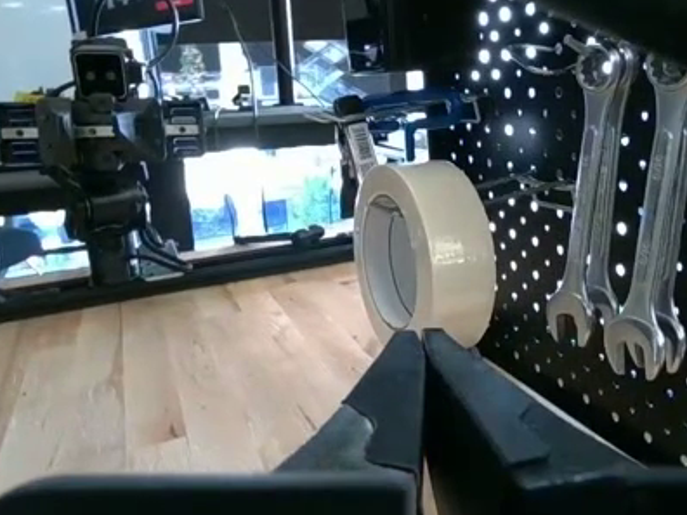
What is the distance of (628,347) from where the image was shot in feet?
0.80

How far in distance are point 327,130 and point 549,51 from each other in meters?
0.86

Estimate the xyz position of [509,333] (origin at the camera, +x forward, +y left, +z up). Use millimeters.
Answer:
(441, -133, -61)

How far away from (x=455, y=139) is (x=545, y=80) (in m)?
0.09

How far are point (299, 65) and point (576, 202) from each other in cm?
140.5

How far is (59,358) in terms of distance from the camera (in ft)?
1.89

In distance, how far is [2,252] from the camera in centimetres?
216.6

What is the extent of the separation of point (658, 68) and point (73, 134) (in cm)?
49.5

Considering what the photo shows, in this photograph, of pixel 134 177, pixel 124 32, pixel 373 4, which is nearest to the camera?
pixel 373 4

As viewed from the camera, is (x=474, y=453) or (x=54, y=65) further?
(x=54, y=65)

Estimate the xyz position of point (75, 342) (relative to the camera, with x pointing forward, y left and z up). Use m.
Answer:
(0.611, 0.286, -0.091)

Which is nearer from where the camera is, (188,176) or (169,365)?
(169,365)

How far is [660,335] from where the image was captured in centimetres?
22.7

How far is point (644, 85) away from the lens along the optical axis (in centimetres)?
23.2

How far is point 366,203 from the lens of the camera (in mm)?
343

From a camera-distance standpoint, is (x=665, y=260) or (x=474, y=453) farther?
(x=665, y=260)

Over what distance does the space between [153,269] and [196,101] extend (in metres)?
0.28

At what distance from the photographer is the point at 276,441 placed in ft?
1.36

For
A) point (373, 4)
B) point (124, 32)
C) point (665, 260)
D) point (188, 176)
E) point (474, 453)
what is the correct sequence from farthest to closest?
point (124, 32) → point (188, 176) → point (373, 4) → point (665, 260) → point (474, 453)

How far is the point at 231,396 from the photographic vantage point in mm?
482

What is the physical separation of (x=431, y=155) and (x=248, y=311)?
1.092 ft

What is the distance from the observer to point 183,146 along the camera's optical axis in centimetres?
57.1

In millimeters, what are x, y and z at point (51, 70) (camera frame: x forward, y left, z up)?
(2430, 1239, 796)
